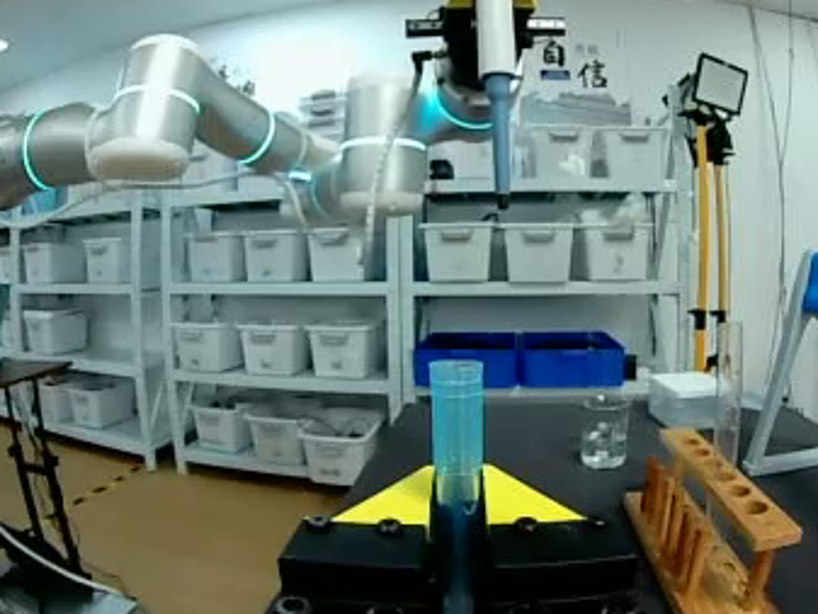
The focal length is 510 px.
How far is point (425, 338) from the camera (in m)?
2.54
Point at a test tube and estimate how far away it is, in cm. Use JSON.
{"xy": [455, 423], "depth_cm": 10.5}
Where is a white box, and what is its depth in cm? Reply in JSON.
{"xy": [455, 246], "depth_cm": 201.9}
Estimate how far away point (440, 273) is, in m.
2.06
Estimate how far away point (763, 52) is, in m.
2.45
